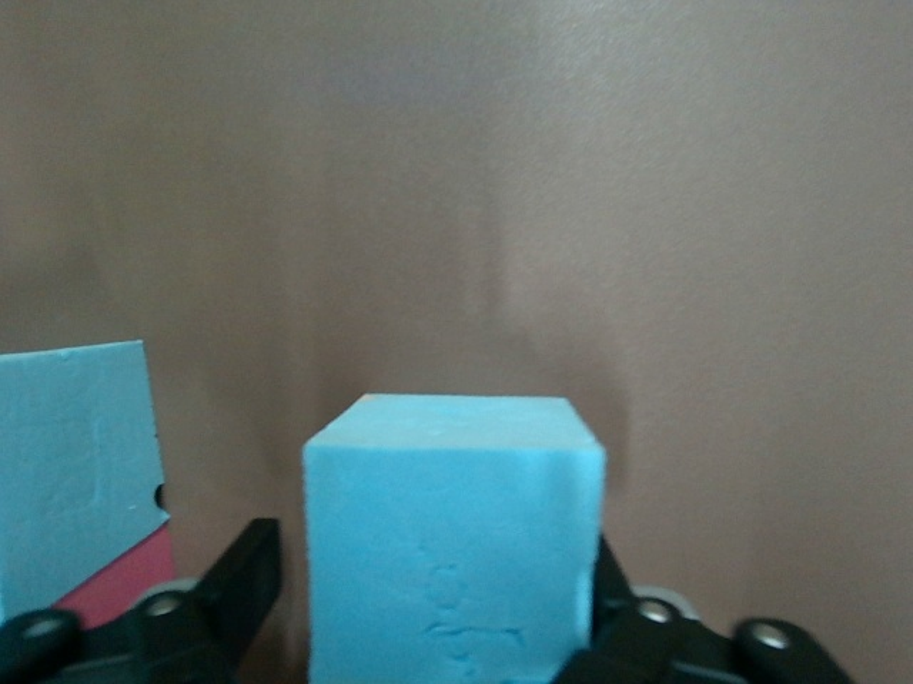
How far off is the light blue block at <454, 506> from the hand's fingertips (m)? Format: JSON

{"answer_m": 0.07}

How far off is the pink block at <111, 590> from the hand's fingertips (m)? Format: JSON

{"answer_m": 0.09}

